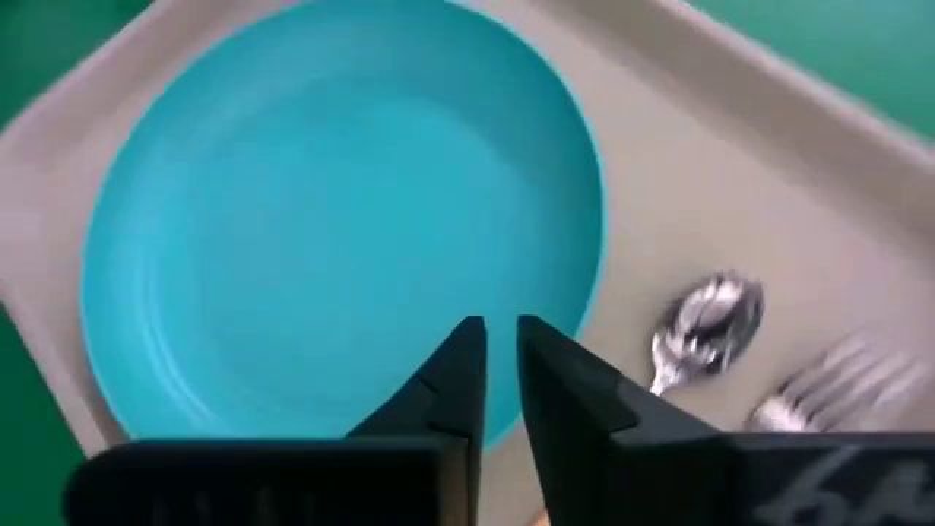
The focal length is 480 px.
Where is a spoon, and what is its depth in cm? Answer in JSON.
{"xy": [707, 325], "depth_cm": 20.7}
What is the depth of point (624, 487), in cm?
5.6
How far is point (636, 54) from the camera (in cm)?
24.8
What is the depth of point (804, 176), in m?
0.219
